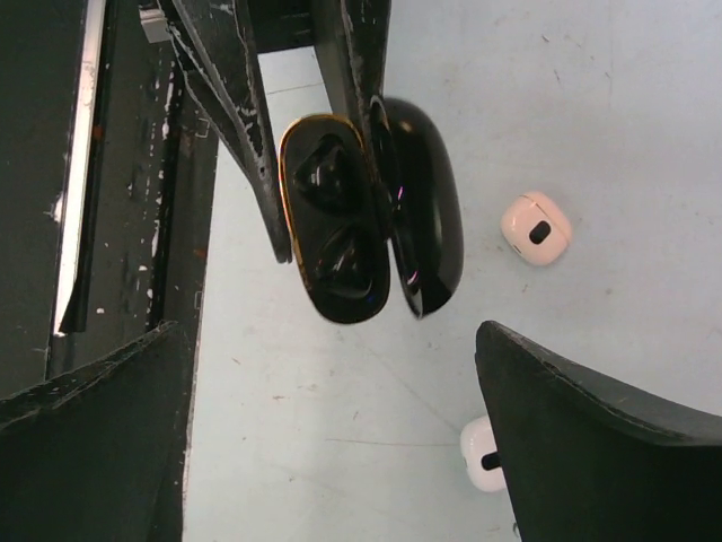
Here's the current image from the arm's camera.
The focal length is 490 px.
> Tell me which of the white bud located at (536, 227) and the table located at (662, 113) is more distant from the lens.
[1] the white bud
[2] the table
2
> Tell me which of the spot at (106, 454) and the spot at (636, 201) is more distant from the lens.
[1] the spot at (636, 201)
[2] the spot at (106, 454)
1
> Tell me which of the spot at (437, 429) and the spot at (55, 343) is more distant from the lens.
[1] the spot at (55, 343)
[2] the spot at (437, 429)
2
> Tell me which of the spot at (51, 262) and the spot at (540, 365) is more distant from the lens.
[1] the spot at (51, 262)
[2] the spot at (540, 365)
1
> what is distance of the spot at (112, 335) to the camera
[1] 0.310 m
[2] 0.179 m
[3] 0.537 m
1
> How far does the white bud located at (536, 227) sit from the table located at (662, 113)?
[1] 0.043 m
[2] 0.346 m
[3] 0.087 m
[4] 0.173 m
4
> How far is the spot at (112, 335) to the spot at (51, 262)?
[1] 0.061 m
[2] 0.014 m
[3] 0.023 m
[4] 0.038 m
1
